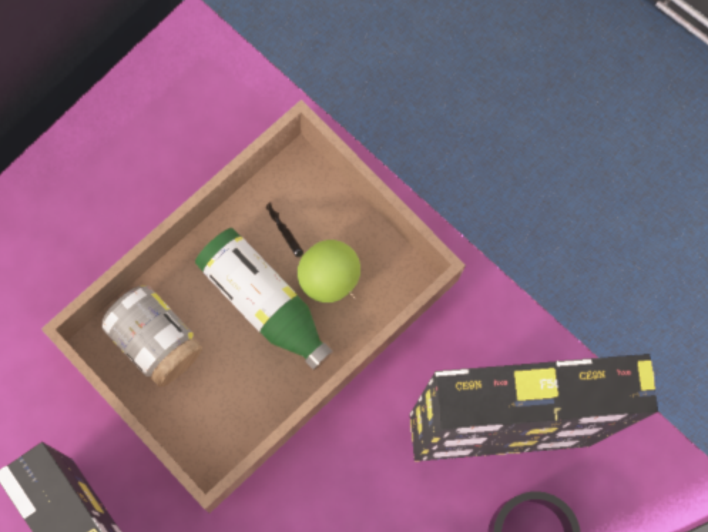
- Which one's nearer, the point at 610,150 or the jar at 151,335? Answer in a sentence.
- Of the point at 610,150 and the jar at 151,335, the camera is closer to the jar at 151,335.
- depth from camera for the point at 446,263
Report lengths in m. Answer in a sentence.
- From the viewpoint of this photo, the point at 446,263 is 1.46m away.
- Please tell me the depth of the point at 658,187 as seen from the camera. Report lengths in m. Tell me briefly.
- Measured from the camera, the point at 658,187 is 2.24m away.
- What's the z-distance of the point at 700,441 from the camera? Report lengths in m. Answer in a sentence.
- The distance between the lens and the point at 700,441 is 2.15m.
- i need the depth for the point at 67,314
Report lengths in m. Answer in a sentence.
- Looking through the camera, the point at 67,314 is about 1.42m away.
